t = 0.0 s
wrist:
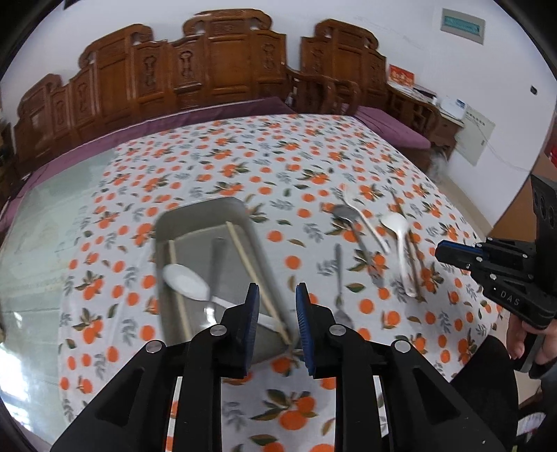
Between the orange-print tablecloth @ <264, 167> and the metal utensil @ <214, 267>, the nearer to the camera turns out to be the metal utensil.
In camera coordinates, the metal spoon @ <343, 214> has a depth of 338 mm.
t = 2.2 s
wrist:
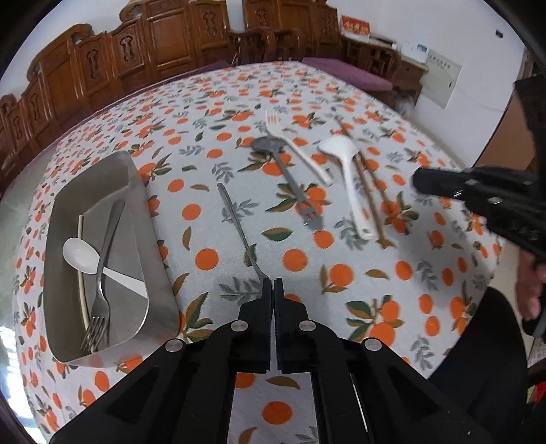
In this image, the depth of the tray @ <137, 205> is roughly 158 mm.
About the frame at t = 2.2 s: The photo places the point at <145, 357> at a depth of 126 mm.
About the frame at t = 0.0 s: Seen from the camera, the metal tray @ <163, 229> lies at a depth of 257 mm.
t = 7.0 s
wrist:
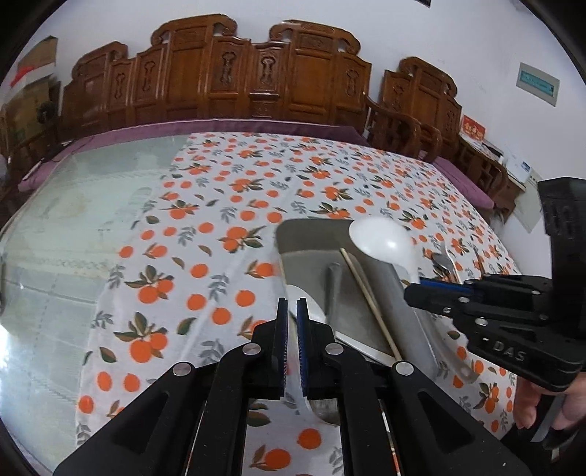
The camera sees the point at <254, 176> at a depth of 411 mm.
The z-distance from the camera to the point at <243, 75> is 935 mm.
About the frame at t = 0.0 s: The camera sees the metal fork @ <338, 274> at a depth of 277 mm.
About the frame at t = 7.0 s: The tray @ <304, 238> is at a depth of 277 mm.
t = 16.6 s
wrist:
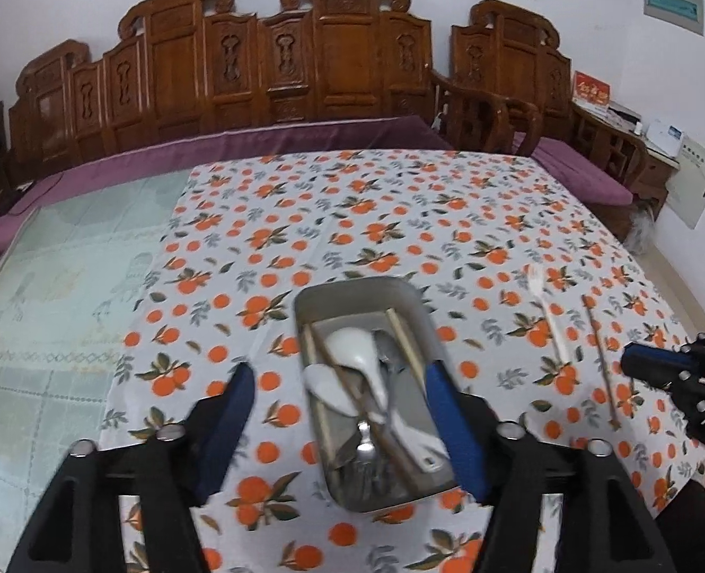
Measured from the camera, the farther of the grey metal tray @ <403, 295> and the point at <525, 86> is the point at <525, 86>.
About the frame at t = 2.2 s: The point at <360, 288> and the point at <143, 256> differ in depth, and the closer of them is the point at <143, 256>.
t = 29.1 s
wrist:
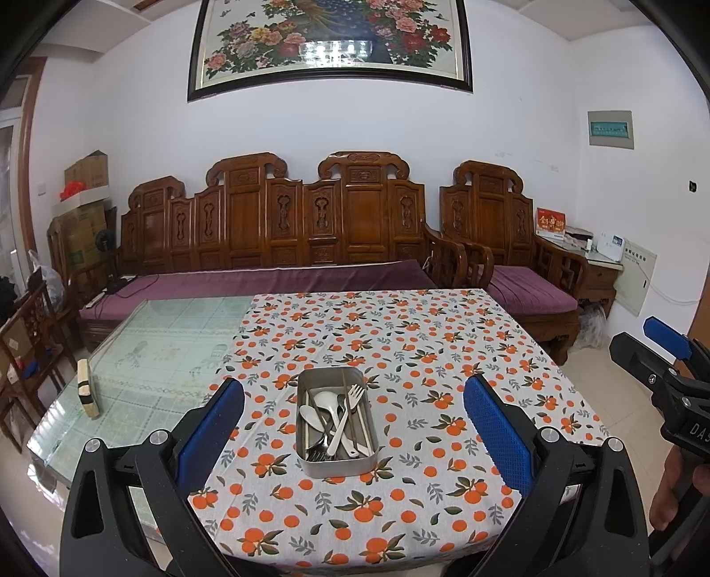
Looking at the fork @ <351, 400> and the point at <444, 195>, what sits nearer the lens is the fork @ <351, 400>.
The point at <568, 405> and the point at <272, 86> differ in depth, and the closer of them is the point at <568, 405>.
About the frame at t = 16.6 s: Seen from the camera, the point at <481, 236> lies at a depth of 475 mm.
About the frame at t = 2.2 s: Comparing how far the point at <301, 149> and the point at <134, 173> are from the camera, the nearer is the point at <134, 173>.
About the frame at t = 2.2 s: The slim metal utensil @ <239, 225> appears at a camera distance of 196 mm.
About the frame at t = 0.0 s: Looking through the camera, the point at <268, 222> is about 328 mm away.
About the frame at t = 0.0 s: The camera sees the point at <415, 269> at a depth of 287 mm.
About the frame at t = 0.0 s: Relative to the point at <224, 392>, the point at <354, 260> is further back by 117 mm.
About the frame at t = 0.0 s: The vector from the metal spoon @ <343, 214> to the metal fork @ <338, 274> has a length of 110 mm.
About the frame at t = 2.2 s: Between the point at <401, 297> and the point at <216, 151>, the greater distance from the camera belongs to the point at <216, 151>.
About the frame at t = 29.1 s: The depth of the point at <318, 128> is 1349 mm.
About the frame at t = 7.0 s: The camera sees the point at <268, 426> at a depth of 149 mm.
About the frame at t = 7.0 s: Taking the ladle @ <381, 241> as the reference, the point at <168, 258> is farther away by 84 mm.
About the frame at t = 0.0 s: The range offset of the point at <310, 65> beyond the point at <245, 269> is 767 mm.
